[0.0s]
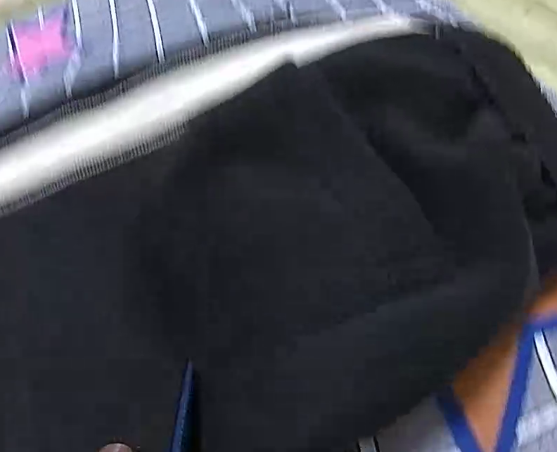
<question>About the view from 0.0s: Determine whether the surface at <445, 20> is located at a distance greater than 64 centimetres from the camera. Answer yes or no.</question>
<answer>no</answer>
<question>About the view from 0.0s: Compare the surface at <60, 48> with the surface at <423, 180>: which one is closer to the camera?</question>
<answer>surface at <423, 180></answer>
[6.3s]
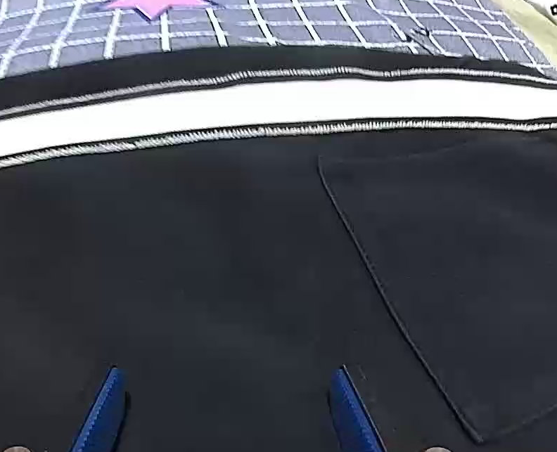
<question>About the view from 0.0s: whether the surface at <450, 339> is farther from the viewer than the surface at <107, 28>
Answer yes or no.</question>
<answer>no</answer>
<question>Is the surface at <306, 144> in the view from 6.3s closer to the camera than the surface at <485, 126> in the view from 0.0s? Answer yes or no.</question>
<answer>no</answer>
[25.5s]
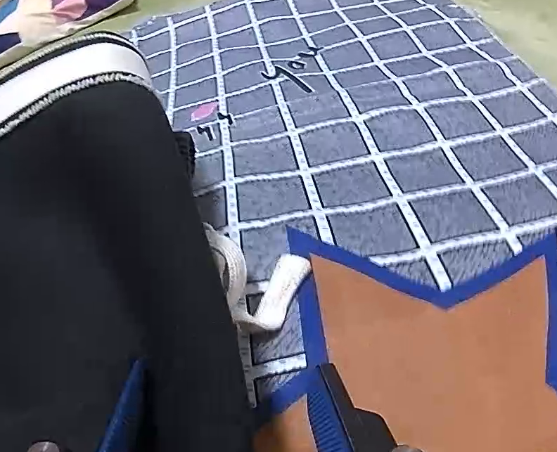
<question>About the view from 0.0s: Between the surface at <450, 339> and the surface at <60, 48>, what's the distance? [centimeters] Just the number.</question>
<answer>44.9</answer>
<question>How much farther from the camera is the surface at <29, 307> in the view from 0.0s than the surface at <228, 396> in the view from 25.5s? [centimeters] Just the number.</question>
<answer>5.6</answer>
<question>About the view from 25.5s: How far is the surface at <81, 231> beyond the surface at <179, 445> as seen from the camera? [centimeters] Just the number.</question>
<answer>5.4</answer>
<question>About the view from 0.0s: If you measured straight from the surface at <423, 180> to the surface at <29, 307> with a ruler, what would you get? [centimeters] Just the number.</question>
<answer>16.6</answer>
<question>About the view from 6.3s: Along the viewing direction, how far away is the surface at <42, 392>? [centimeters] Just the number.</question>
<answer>12.6</answer>
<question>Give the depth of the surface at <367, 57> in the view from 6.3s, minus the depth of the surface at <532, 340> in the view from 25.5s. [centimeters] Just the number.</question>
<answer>11.4</answer>
